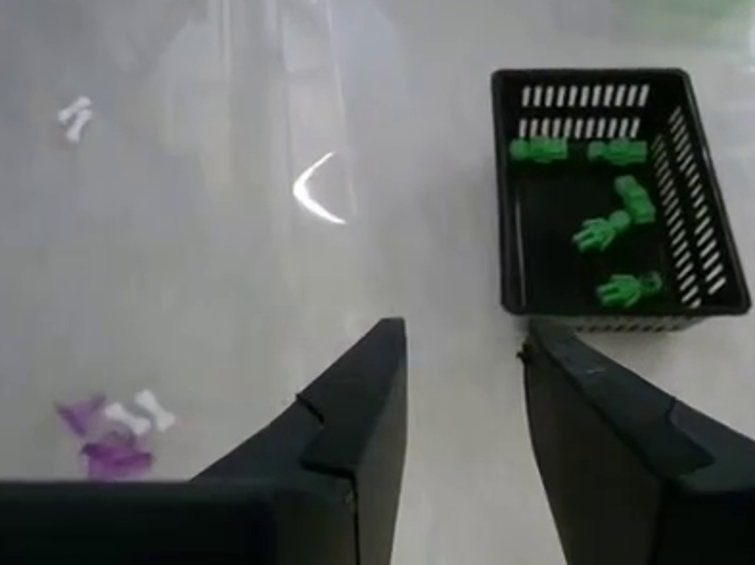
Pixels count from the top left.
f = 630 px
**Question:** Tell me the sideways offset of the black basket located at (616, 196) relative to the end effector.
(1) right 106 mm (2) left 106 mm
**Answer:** (1)

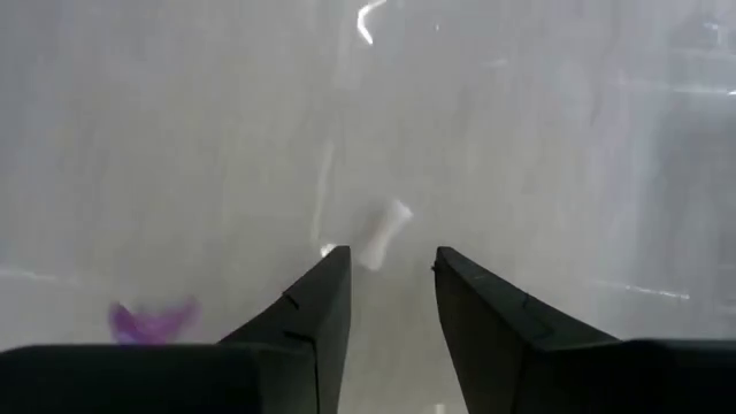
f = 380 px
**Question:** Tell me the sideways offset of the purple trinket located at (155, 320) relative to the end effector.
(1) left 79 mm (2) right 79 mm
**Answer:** (1)

